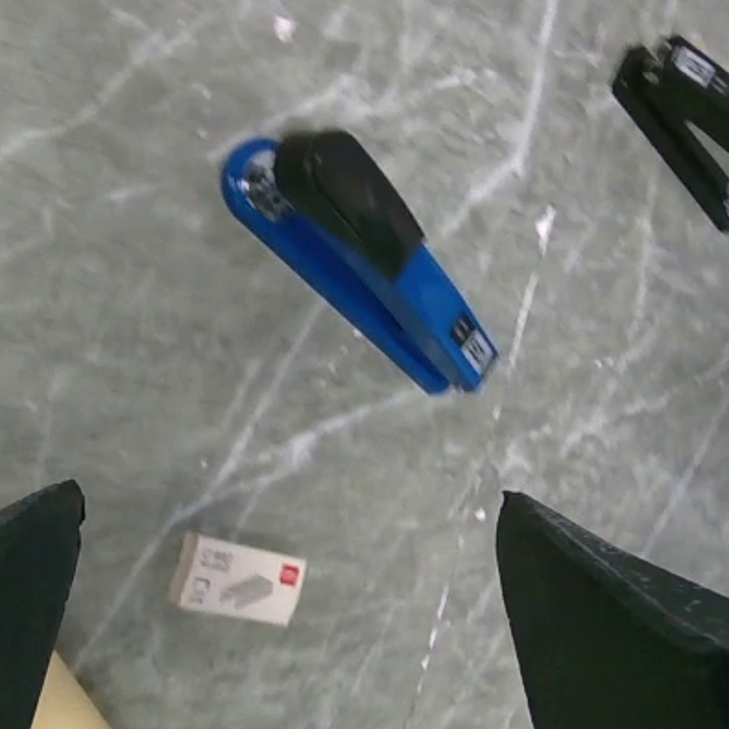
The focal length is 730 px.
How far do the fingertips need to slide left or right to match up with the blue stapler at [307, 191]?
0.1cm to the right.
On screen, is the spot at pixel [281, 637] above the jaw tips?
No.
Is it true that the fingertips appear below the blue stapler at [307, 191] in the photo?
Yes.
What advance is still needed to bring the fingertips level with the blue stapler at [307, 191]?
About 14.6cm.
